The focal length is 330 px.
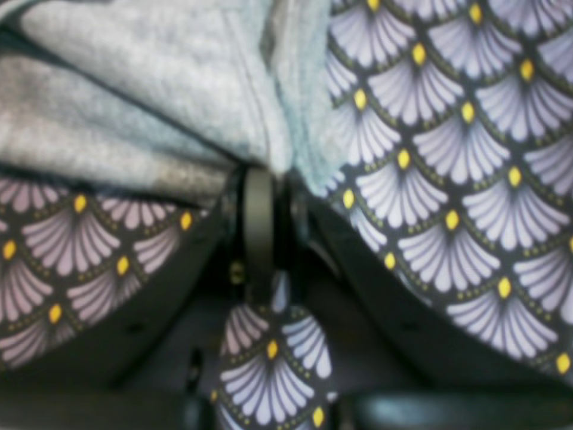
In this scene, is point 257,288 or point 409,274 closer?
point 257,288

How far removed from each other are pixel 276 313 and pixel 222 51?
9.1cm

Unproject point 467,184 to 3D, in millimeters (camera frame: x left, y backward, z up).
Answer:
(-66, -122, 11)

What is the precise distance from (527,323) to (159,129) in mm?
144

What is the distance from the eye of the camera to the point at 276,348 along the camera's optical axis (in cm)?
11.8

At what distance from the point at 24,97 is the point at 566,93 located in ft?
0.625

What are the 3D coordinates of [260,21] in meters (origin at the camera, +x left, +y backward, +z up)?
(0.009, -0.110, 0.065)

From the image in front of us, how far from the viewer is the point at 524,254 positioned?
0.120m

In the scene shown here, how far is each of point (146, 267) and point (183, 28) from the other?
0.081m

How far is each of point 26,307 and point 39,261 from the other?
0.62 inches

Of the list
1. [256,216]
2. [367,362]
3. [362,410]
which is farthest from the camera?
[256,216]

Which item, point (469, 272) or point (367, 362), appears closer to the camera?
point (367, 362)

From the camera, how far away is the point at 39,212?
0.112 meters

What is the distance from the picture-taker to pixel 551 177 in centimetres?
12.2

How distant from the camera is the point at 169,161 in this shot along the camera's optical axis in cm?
10.7

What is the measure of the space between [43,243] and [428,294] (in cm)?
13.7

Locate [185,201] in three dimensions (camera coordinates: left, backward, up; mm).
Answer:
(35, -112, 5)

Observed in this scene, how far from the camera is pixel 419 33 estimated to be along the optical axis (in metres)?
0.127

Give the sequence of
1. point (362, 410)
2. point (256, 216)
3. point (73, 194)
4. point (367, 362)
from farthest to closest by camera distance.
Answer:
point (73, 194), point (256, 216), point (367, 362), point (362, 410)

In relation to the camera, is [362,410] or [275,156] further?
[275,156]

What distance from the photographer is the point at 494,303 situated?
11.9 centimetres

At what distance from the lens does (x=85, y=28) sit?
0.324ft

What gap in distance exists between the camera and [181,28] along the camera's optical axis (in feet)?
0.340
